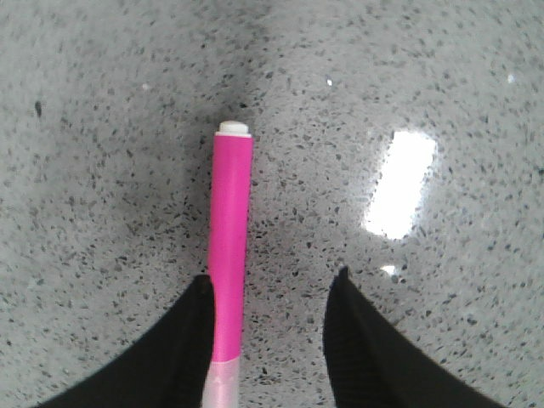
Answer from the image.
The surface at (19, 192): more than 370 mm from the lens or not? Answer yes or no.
No
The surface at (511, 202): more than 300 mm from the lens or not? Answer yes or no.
No
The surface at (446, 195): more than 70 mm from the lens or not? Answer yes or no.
Yes
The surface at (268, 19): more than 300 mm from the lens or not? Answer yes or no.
No
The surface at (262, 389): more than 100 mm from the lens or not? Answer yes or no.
Yes
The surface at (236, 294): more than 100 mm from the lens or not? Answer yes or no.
Yes
